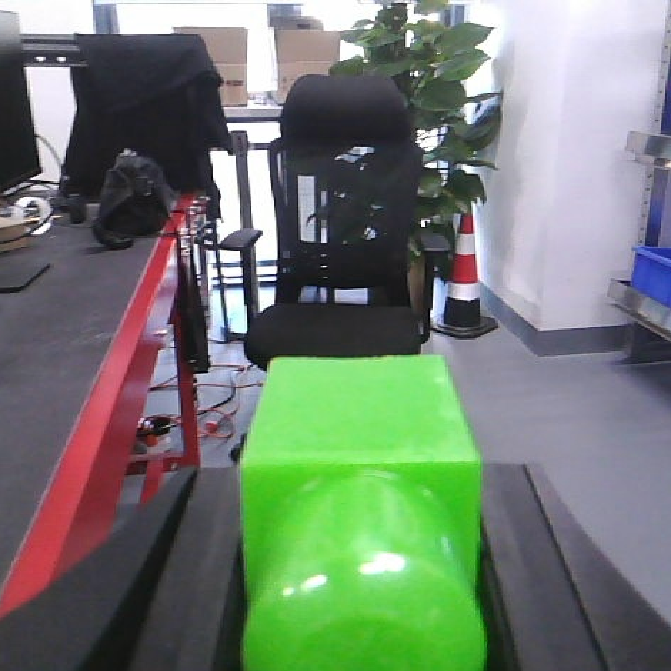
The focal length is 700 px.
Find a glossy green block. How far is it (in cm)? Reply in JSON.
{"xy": [361, 467], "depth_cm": 9.0}
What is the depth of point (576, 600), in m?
0.08
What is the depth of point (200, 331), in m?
1.74
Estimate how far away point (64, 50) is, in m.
1.75
